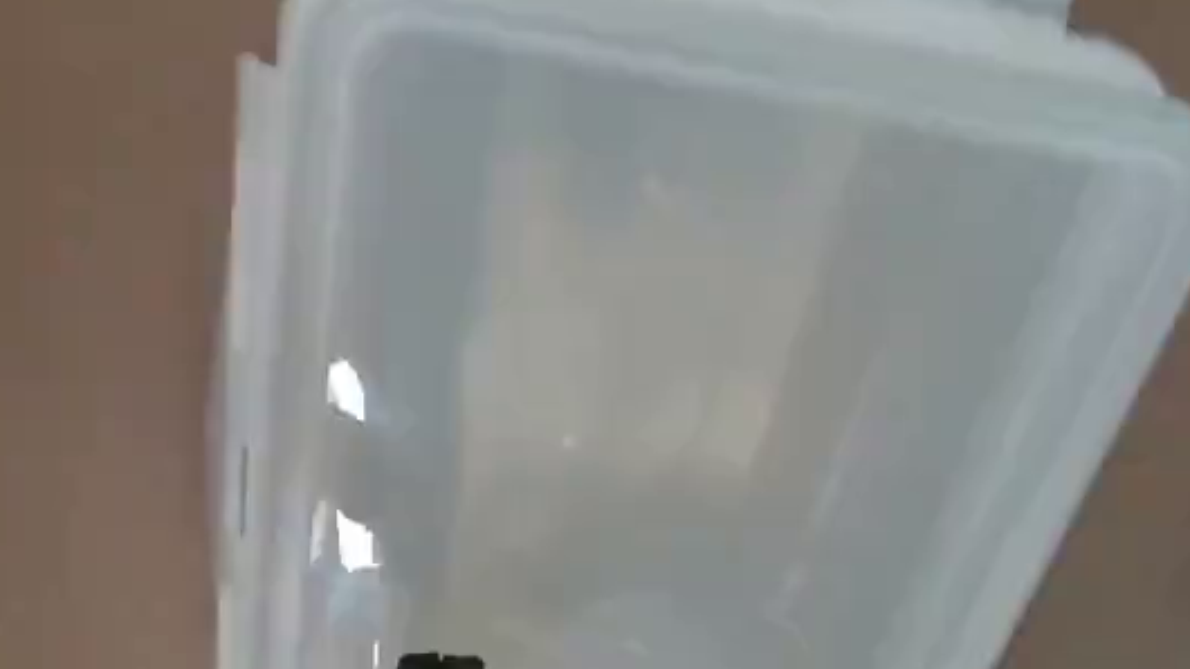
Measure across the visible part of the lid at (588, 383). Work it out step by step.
Real size ≈ 27.6 cm
Endpoints: (254, 326), (1093, 469)
Size in pixels = √((1093 − 254)² + (469 − 326)²) = 851 px
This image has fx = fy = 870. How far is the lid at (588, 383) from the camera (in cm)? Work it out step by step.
Depth = focal length × real size ÷ size in pixels = 870 × 27.6 ÷ 851 = 28.2 cm
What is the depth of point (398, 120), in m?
0.24
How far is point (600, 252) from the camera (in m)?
0.25
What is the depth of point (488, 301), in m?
0.26
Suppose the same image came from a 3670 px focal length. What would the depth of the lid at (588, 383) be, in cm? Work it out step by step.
Depth = focal length × real size ÷ size in pixels = 3670 × 27.6 ÷ 851 = 119.0 cm
